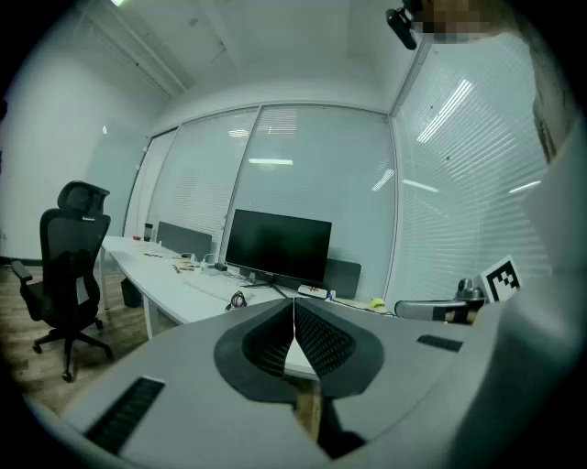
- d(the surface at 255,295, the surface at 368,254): 76 cm
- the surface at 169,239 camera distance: 108 cm
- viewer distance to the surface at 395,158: 88 cm
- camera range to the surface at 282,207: 99 cm
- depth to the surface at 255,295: 69 cm
